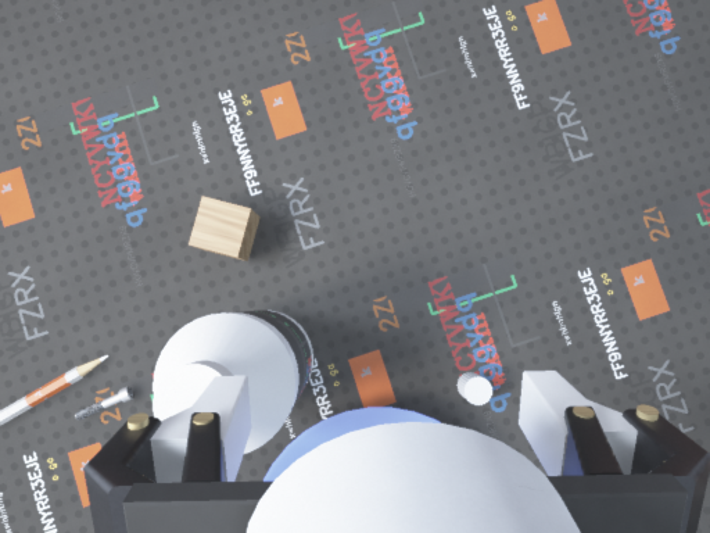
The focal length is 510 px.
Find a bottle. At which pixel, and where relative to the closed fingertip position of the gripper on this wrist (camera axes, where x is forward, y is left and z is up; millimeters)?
(237, 356), offset (72, 59, 0)

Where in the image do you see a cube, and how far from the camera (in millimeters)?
(225,228), 321 millimeters

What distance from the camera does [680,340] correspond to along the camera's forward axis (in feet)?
1.14

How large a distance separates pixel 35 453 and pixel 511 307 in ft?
1.10

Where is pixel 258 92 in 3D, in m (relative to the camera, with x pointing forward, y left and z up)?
(0.359, 0.068, 0.122)

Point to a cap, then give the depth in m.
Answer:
(474, 387), 0.323 m

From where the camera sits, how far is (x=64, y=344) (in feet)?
1.14

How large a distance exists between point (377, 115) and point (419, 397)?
0.20 metres

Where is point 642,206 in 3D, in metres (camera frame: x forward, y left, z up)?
(0.354, -0.199, 0.042)

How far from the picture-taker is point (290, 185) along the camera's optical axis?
355 millimetres

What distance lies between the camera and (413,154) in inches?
14.03

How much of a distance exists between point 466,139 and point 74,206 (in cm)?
27.6

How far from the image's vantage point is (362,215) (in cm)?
35.3

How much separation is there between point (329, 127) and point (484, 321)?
6.77 inches

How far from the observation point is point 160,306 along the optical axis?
349 mm

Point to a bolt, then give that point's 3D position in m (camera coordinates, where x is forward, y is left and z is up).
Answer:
(113, 400), at (0.337, 0.159, -0.088)

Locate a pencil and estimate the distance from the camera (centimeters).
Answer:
[47, 390], 33.7 centimeters

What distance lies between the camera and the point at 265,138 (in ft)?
1.17

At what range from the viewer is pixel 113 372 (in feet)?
1.13
